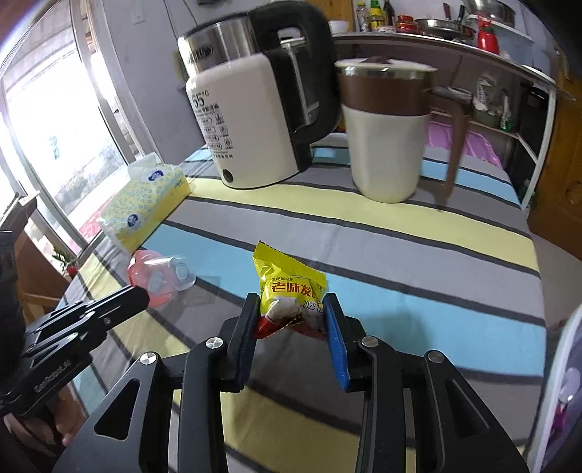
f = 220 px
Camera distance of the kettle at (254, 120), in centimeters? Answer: 21.5 cm
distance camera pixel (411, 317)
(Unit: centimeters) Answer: 13.3 cm
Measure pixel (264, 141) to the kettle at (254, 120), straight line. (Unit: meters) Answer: 0.028 m
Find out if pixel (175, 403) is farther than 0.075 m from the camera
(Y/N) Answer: Y
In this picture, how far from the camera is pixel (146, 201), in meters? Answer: 0.244 m
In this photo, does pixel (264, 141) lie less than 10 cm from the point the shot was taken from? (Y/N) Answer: N
